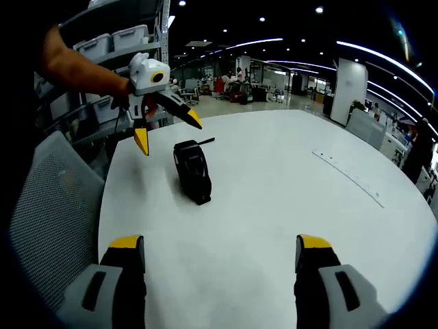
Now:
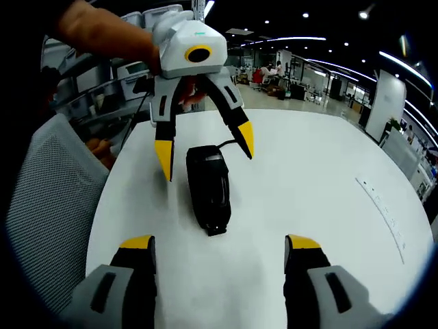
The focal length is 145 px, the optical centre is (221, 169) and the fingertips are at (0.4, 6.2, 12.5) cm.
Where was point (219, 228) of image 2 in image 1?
[205, 197]
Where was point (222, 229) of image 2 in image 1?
[207, 197]
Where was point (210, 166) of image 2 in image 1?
[190, 150]
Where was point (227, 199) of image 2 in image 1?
[207, 174]
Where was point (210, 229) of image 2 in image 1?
[198, 200]
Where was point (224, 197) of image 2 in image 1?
[204, 171]
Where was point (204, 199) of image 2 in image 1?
[189, 173]
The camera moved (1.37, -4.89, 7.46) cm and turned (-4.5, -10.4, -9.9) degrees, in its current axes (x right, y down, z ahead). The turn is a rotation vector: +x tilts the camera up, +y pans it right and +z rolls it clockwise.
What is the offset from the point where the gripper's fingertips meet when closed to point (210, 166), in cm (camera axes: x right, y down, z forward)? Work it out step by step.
Same point in image 1: (190, 150)
Lens distortion: small
Corrected for the turn = (190, 150) rotated by (4.5, 10.4, 9.9) degrees = (221, 136)
Disparity in y = 136 - 166 = -30 px
Pixels from centre = 136 - 169 = -33 px
Depth = (focal length * move down - pixels from centre * move ahead) / disparity = (145 * (-4.89) - (-33) * 7.46) / (-30) = (-709.05 - (-246.18)) / (-30) = -462.87 / (-30) = 15.4 cm
Right of the camera = (x - centre x) * depth / focal length = (210 - 221) * 15.4 / 145 = -1.2 cm
Down from the camera = (y - centre y) * depth / focal length = (166 - 169) * 15.4 / 145 = -0.3 cm
From the fingertips = (right, down, depth) - fingertips = (-1.2, -0.3, 15.4) - (0.4, 6.2, 12.5) = (-1.6, -6.5, 2.9) cm
If I closed now, would that point be between the fingertips? no
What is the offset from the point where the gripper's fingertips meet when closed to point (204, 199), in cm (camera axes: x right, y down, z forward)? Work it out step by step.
Same point in image 1: (189, 173)
Lens distortion: small
Corrected for the turn = (189, 173) rotated by (4.5, 10.4, 9.9) degrees = (216, 158)
Disparity in y = 158 - 199 = -41 px
Pixels from centre = 158 - 169 = -11 px
Depth = (focal length * move down - pixels from centre * move ahead) / disparity = (145 * (-4.89) - (-11) * 7.46) / (-41) = (-709.05 - (-82.06)) / (-41) = -626.99 / (-41) = 15.3 cm
Right of the camera = (x - centre x) * depth / focal length = (204 - 221) * 15.3 / 145 = -1.8 cm
Down from the camera = (y - centre y) * depth / focal length = (199 - 169) * 15.3 / 145 = 3.2 cm
From the fingertips = (right, down, depth) - fingertips = (-1.8, 3.2, 15.3) - (0.4, 6.2, 12.5) = (-2.2, -3.0, 2.8) cm
If I closed now, would that point be between the fingertips? no
